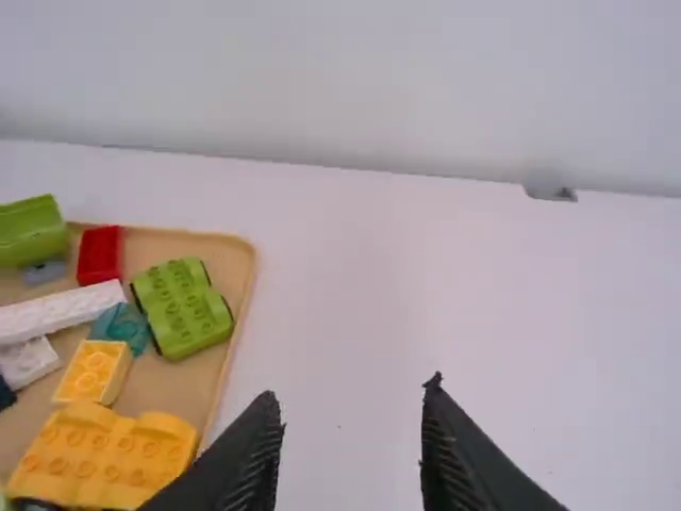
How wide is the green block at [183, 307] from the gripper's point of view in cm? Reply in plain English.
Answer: The breadth of the green block at [183, 307] is about 5.6 cm.
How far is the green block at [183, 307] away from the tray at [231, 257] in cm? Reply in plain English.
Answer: As the crow flies, the green block at [183, 307] to the tray is 8.5 cm.
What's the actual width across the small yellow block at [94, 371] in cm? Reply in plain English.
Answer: The small yellow block at [94, 371] is roughly 4.0 cm across.
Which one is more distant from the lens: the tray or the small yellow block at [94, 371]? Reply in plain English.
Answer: Of the pair the tray and the small yellow block at [94, 371], the one farther out is the tray.
